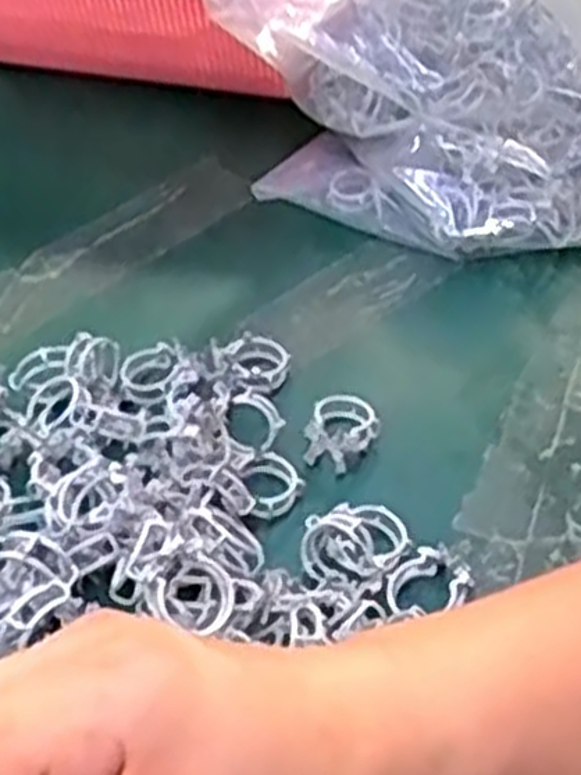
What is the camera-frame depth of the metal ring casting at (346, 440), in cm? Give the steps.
Edges: (341, 395), (341, 475)
True size across the line of sight ≈ 3.1 cm
Size in the image = 475 - 395 = 80 px
Focal length ≈ 1060 px
Depth = focal length · true size / size in the image = 1060 · 3.1 / 80 = 41.1 cm
